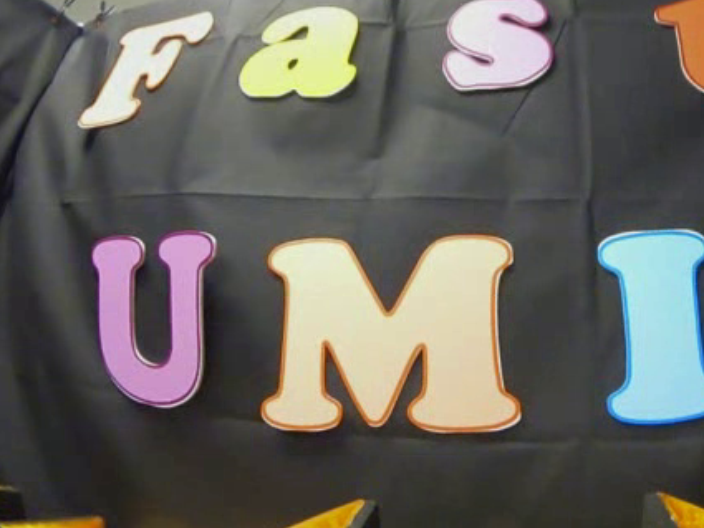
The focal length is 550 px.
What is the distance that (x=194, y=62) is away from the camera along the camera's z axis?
1.015 metres

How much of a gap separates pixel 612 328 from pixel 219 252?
62.2 centimetres

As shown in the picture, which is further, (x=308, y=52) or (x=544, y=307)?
(x=308, y=52)

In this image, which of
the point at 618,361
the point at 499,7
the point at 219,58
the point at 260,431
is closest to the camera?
the point at 618,361

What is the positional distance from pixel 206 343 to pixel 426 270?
375 millimetres

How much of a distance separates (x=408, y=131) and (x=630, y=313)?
482 mm

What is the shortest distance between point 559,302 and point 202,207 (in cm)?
60.5

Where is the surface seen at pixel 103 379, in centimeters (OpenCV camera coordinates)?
(-46.3, 22.3, 86.3)

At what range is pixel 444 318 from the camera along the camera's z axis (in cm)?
74.5

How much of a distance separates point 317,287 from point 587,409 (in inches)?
17.34

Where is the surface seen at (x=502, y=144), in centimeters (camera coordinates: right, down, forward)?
(23.3, -21.8, 80.1)

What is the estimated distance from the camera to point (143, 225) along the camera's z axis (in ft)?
2.989

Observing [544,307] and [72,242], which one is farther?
[72,242]

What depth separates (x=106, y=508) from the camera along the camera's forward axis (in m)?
0.822

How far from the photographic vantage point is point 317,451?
0.745 meters

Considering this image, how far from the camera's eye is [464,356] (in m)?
0.723

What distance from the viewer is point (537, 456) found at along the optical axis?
2.153 ft

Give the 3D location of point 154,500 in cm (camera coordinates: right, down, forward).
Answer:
(-37.5, 44.4, 79.4)

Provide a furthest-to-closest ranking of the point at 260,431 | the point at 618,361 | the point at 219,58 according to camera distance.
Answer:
the point at 219,58, the point at 260,431, the point at 618,361

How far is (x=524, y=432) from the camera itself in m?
0.670

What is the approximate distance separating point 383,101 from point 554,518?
0.795m

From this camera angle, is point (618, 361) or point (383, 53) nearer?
point (618, 361)

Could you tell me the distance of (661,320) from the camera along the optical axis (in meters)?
0.650
